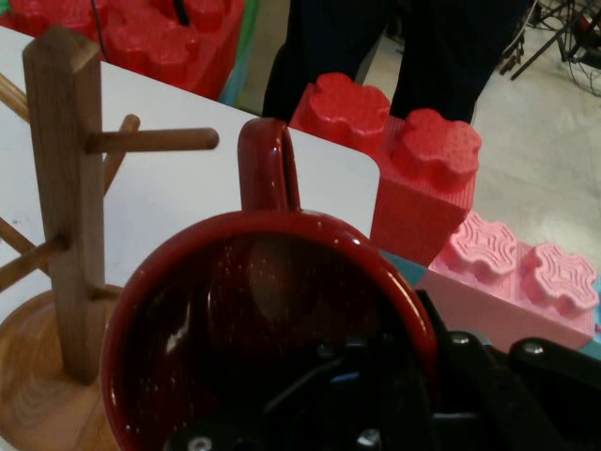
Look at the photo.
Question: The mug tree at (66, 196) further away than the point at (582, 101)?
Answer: no

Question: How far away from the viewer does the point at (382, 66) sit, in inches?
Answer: about 77.7 inches

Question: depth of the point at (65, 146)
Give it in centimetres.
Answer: about 25.3 centimetres

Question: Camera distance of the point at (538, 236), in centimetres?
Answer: about 160.0 centimetres

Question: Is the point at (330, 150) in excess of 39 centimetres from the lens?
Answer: yes

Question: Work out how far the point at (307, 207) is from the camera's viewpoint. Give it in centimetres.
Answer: about 65.5 centimetres

